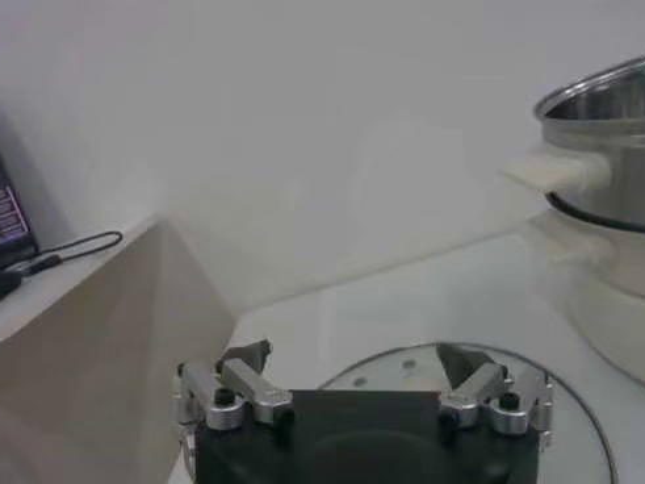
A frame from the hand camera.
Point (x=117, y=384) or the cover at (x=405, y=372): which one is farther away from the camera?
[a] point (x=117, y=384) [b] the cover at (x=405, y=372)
a
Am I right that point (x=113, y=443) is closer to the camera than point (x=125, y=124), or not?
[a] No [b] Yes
a
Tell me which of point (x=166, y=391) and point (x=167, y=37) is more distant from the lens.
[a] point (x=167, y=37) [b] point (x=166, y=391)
b
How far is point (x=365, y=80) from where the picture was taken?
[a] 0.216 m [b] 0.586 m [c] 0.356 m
b
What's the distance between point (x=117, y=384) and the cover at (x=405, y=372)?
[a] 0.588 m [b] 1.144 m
a
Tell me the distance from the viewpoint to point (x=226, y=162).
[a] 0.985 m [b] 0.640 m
b
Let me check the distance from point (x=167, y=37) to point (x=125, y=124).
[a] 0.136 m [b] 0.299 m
a
